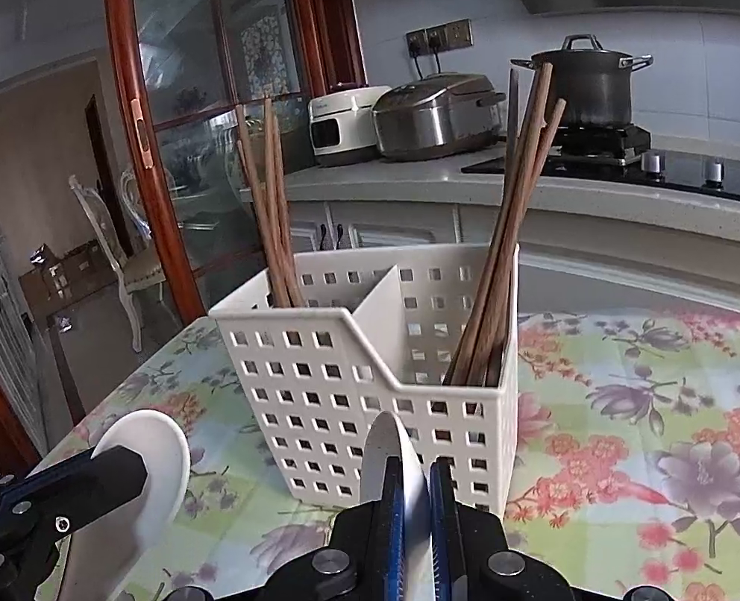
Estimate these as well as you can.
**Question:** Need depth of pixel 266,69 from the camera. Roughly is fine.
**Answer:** About 149 cm

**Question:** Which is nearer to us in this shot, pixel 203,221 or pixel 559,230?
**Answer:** Pixel 559,230

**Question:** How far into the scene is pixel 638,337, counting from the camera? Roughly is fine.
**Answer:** About 39 cm

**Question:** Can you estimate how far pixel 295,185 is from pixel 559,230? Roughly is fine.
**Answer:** About 71 cm

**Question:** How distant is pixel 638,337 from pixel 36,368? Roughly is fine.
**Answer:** About 360 cm

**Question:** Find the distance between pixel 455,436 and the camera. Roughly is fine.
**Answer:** About 21 cm

